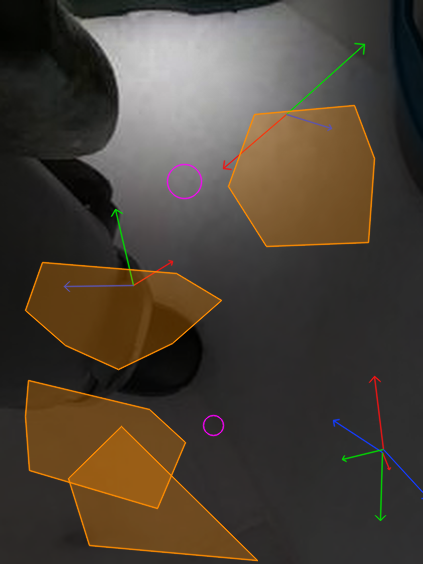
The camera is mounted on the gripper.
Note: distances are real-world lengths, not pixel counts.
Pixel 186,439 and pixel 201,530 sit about 2.6 inches from each other.
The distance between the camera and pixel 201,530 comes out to 23.9 inches.
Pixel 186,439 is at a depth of 24.3 inches.
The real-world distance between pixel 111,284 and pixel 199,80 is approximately 13.7 inches.
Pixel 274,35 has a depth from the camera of 25.5 inches.
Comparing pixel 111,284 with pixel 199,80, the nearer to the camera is pixel 111,284.
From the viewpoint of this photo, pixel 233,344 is 24.5 inches away.
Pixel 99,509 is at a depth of 24.2 inches.
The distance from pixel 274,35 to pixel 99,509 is 15.3 inches.
